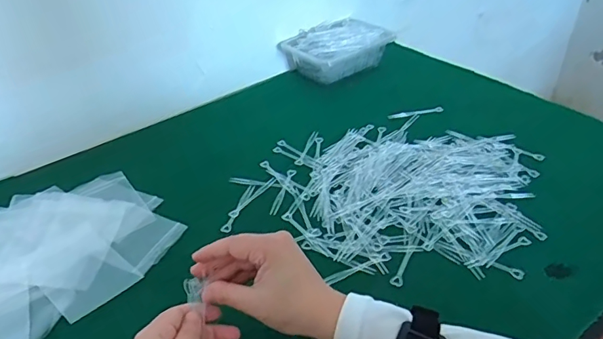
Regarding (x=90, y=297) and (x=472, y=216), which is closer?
(x=90, y=297)

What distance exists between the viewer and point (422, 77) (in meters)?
0.90

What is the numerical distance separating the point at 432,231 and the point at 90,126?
53.4cm

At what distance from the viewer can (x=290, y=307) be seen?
0.38 meters

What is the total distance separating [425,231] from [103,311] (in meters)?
0.35

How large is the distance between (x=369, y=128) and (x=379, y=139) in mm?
30

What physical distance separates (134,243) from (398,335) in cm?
31.5

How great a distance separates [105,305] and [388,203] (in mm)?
326

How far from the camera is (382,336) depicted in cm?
36.0

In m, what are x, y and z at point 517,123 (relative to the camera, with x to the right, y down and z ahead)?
(0.358, -0.076, 0.793)

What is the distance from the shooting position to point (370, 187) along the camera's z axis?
58.0 cm

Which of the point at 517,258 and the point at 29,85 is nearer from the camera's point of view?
the point at 517,258

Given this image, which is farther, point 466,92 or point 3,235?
point 466,92

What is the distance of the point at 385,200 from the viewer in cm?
56.1

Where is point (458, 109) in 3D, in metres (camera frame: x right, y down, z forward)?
(0.287, -0.109, 0.872)

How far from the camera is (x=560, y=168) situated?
76.9 centimetres

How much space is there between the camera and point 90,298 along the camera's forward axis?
18.42 inches

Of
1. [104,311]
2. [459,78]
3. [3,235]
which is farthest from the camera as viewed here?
[459,78]

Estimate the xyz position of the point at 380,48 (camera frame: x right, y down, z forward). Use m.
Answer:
(0.137, -0.210, 0.824)

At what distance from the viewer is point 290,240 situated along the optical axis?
0.40 metres

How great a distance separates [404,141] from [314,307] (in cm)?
33.5

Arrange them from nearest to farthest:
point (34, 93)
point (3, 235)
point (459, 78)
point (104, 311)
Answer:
point (104, 311)
point (3, 235)
point (34, 93)
point (459, 78)

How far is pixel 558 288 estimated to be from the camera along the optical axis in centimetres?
46.1
